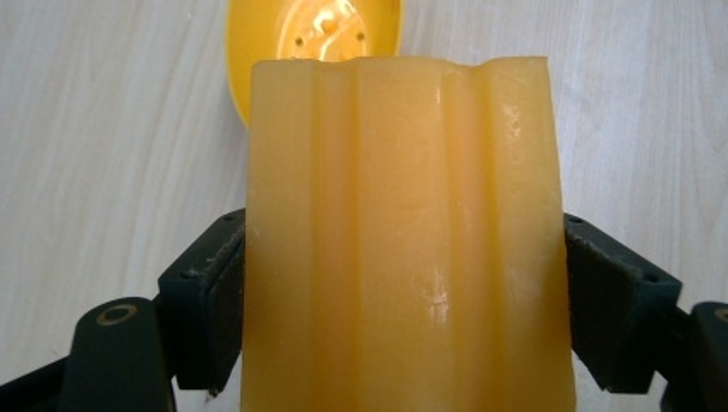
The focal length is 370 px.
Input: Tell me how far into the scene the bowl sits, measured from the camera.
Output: about 19.9 centimeters
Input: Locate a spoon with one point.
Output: no spoon visible
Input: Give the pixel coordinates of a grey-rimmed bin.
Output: not in this picture
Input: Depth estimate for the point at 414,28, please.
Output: about 21.2 centimeters
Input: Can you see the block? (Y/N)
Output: Y
